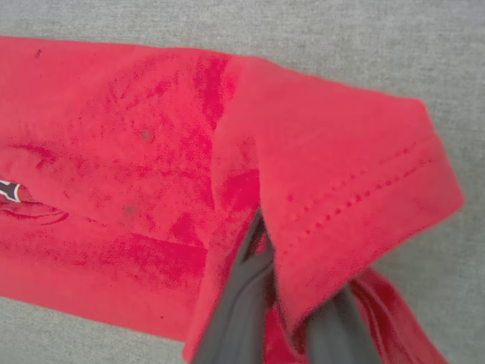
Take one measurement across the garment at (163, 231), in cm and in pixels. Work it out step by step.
Physical span ≈ 14.5 cm
Opposite edges: (151, 333), (187, 49)
Apparent span = √((187 - 151)² + (333 - 49)²) = 286 px
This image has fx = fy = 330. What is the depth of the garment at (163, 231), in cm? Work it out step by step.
Depth = focal length × physical span / apparent span = 330 × 14.5 / 286 = 16.7 cm
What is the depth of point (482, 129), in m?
0.135
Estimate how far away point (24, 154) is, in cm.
18.1
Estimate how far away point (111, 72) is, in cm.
16.9
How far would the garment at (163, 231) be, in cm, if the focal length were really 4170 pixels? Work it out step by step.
Depth = focal length × physical span / apparent span = 4170 × 14.5 / 286 = 211.4 cm
